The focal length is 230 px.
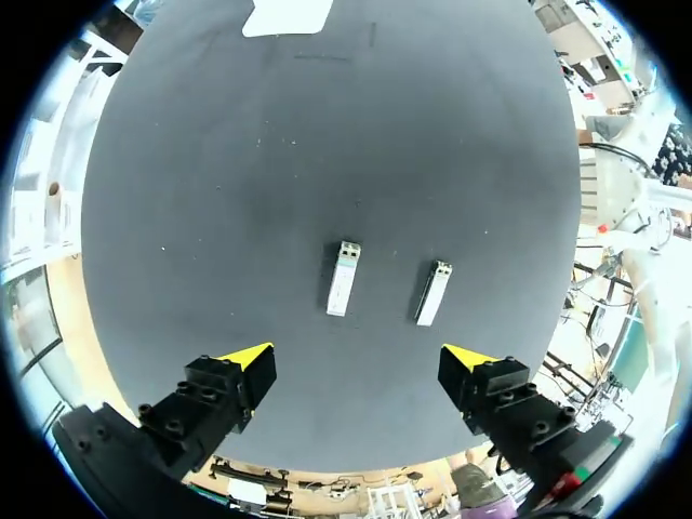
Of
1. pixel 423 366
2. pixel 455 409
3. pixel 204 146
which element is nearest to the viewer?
pixel 204 146

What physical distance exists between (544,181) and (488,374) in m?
0.25

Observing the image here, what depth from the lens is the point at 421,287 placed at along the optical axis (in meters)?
0.19

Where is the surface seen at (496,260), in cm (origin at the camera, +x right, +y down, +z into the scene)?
(13.9, -0.4, 19.5)

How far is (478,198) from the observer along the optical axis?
179mm

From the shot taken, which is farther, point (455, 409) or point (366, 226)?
point (455, 409)

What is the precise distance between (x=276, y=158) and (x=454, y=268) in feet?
0.57

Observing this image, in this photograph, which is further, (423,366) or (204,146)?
(423,366)

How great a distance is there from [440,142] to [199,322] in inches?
10.51

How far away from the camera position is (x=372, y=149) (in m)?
0.16

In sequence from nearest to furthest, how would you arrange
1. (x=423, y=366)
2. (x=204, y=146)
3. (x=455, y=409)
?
(x=204, y=146) < (x=423, y=366) < (x=455, y=409)

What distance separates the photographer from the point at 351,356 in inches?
7.58

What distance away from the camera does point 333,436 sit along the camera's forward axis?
0.693ft

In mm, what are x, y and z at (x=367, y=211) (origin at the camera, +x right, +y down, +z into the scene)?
(8, -40, 170)

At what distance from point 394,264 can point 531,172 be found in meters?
0.19

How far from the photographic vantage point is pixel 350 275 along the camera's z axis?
0.556 feet

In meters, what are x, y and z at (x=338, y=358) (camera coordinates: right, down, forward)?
(-0.016, 0.084, 0.191)

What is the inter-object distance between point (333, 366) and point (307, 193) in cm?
15.0

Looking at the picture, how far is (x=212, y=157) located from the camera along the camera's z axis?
0.468 ft

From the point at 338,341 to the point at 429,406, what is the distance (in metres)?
0.15

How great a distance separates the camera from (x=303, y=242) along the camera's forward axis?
16.8 cm

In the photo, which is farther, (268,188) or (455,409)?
(455,409)

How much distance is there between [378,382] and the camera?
0.664ft
